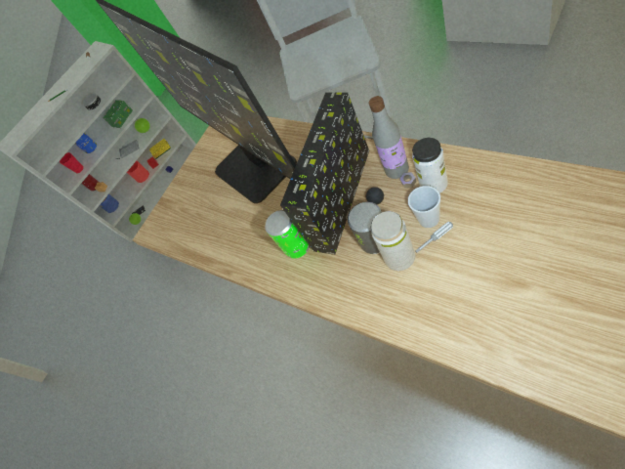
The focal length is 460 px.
sensor-to-box @ column 327, row 174 distance (cm) = 97.8
the bottle @ column 388, row 140 depth estimate (cm) = 100.0
depth at pixel column 59, row 440 (cm) = 218.4
sensor-to-can @ column 286, row 234 distance (cm) = 100.9
straight-line distance pixel column 290, row 228 to pixel column 293, row 358 (cm) = 112.1
z offset pixel column 180, row 93 from pixel column 290, row 228 (cm) = 21.1
pixel column 293, row 358 or pixel column 113, row 225 in front = pixel column 293, row 358
